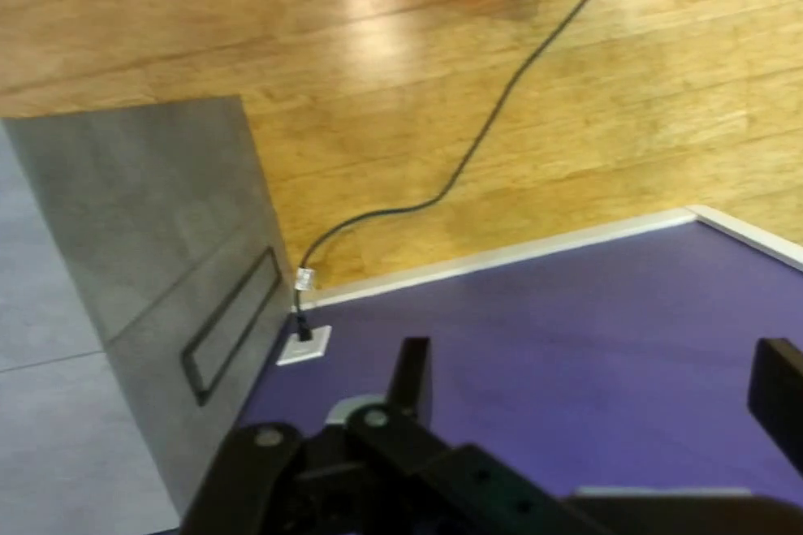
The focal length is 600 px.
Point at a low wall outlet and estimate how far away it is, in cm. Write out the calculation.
Location: (300, 351)
Endpoints: (281, 350), (328, 340)
Apparent size = √((328 - 281)² + (350 - 340)²) = 48 px
Physical size ≈ 8.4 cm
Depth = focal length · physical size / apparent size = 600 · 8.4 / 48 = 105.0 cm
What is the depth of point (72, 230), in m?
0.542
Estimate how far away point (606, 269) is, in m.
1.174
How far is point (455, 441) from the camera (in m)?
0.723
